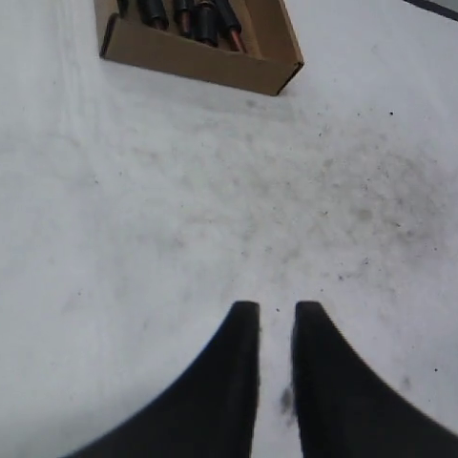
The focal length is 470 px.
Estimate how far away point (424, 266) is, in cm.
38.9
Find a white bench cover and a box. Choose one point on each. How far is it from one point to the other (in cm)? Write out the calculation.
White bench cover: pixel (365, 191), depth: about 40.2 cm
Box: pixel (204, 62), depth: about 35.2 cm
Gap in the image plane: about 16.1 cm
Depth gap = 40.2 - 35.2 = 5.0 cm
Straight-line distance = sqrt(gap in the image plane^2 + depth gap^2) = sqrt(16.1^2 + 5.0^2) = 16.9 cm
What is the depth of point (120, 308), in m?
0.246
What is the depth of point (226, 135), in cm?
35.2
